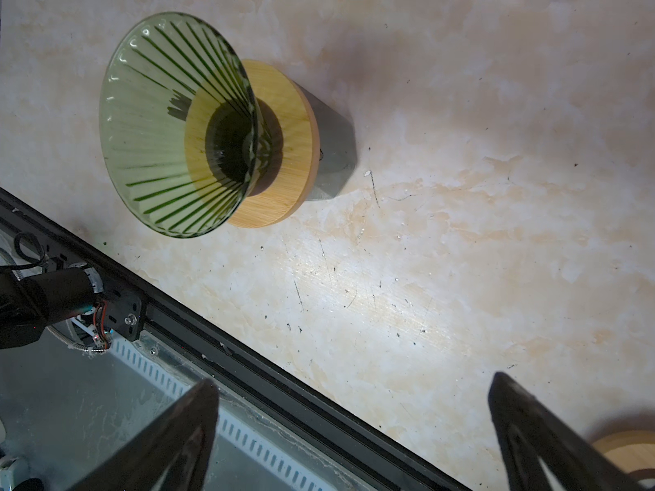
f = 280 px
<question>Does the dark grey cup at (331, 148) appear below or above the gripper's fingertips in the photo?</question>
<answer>Above.</answer>
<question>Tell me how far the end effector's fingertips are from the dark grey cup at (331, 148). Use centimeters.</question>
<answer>22.2</answer>
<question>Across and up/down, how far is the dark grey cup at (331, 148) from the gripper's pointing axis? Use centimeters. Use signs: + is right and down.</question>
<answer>(-1.7, -3.4)</answer>
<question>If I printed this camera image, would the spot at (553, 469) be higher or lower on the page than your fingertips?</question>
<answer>Lower.</answer>
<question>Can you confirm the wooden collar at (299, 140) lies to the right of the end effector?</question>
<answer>Nope.</answer>
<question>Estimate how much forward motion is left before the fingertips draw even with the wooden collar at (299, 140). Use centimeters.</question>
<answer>11.4</answer>
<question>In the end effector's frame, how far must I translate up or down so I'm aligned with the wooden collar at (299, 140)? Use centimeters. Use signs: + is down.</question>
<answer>-5.9</answer>
